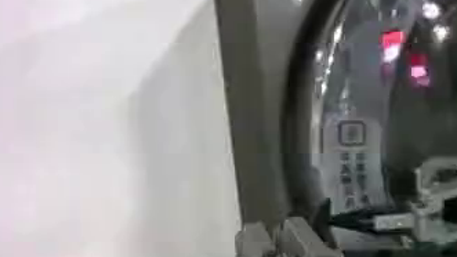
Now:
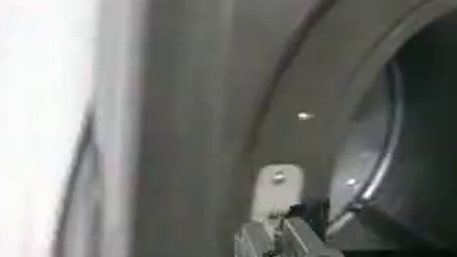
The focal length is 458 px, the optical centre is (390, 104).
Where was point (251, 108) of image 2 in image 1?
[284, 80]
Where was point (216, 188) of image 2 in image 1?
[273, 133]
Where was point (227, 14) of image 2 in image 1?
[257, 26]
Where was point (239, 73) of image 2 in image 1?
[272, 60]
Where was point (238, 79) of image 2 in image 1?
[272, 64]
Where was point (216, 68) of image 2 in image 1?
[257, 60]
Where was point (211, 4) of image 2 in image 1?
[248, 22]
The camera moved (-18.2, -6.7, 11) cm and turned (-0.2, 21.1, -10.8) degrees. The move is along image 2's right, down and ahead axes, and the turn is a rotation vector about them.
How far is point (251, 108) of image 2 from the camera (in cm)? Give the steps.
Same point in image 1: (284, 80)
Lens distortion: small
Corrected for the turn = (284, 80) rotated by (0.2, -21.1, 10.8) degrees = (89, 33)
Shift in x = 89 - 251 = -162 px
Pixels from centre = 89 - 390 = -301 px
Depth = (focal length * move right - pixels from centre * move ahead) / shift = (458 * (-18.2) - (-301) * 11) / (-162) = (-8335.6 - (-3311)) / (-162) = -5024.6 / (-162) = 31.0 cm
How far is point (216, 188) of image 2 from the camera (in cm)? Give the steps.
Same point in image 1: (273, 133)
Lens distortion: small
Corrected for the turn = (273, 133) rotated by (0.2, -21.1, 10.8) degrees = (61, 92)
Shift in x = 61 - 216 = -155 px
Pixels from centre = 61 - 390 = -329 px
Depth = (focal length * move right - pixels from centre * move ahead) / shift = (458 * (-18.2) - (-329) * 11) / (-155) = (-8335.6 - (-3619)) / (-155) = -4716.6 / (-155) = 30.4 cm
